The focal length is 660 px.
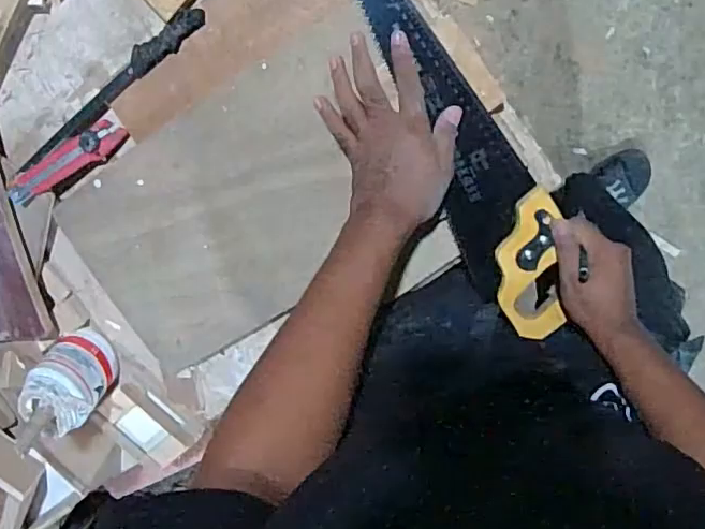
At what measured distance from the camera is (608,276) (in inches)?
23.02

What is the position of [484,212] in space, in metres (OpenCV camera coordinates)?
(0.125, -0.049, 0.617)

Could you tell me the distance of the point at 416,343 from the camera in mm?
584

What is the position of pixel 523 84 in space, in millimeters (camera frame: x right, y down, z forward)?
(356, -373, 1311)

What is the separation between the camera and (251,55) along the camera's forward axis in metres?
0.60

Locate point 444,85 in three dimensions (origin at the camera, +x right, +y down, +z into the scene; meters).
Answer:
(0.081, -0.159, 0.573)

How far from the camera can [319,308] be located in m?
0.51

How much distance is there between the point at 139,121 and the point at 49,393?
302 mm

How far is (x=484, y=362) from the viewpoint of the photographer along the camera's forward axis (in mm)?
541

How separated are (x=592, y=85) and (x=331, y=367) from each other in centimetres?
104.3

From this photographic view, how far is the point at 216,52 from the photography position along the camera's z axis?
23.90 inches

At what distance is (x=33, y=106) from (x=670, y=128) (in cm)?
121.1

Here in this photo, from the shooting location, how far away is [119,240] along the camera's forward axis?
676 millimetres

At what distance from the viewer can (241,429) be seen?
0.45 metres

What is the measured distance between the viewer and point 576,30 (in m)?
1.22

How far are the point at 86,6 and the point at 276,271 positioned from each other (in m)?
0.34
